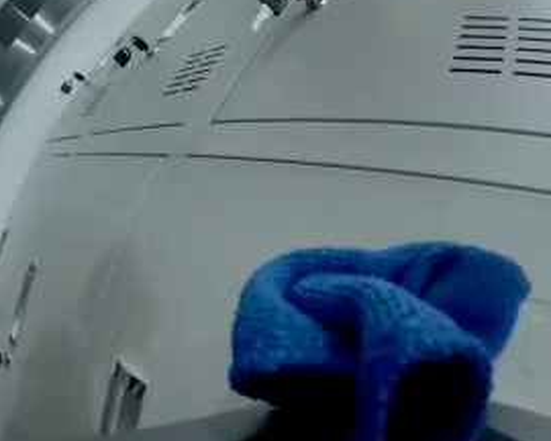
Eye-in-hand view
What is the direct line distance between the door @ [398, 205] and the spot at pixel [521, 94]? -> 8.8 centimetres
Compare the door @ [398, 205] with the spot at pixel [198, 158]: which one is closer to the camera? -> the door @ [398, 205]
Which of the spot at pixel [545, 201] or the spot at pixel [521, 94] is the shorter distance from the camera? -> the spot at pixel [545, 201]
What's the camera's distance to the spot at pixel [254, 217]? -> 17.8 centimetres
